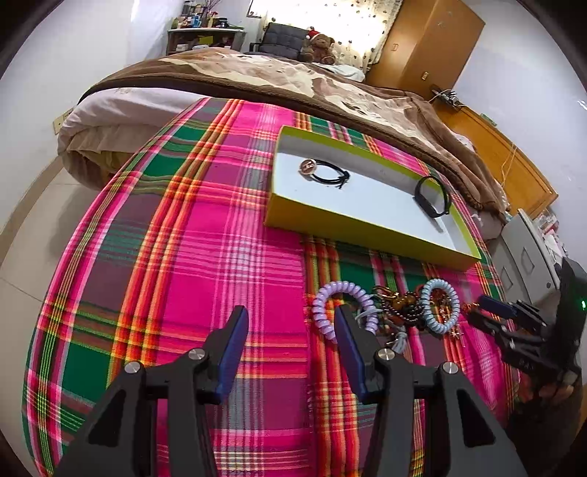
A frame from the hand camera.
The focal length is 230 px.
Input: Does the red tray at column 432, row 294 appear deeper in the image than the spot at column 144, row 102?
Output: not in view
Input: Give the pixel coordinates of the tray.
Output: column 330, row 229
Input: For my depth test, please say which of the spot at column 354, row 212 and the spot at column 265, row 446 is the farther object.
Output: the spot at column 354, row 212
